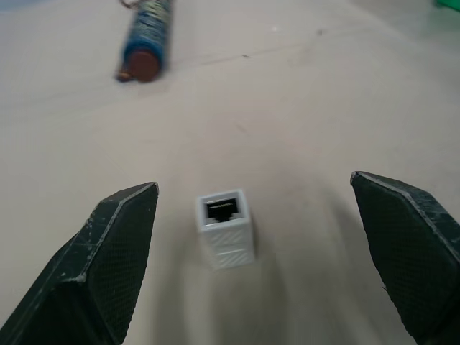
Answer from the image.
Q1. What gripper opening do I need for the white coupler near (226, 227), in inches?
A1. 0.8

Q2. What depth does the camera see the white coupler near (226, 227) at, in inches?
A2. 4.3

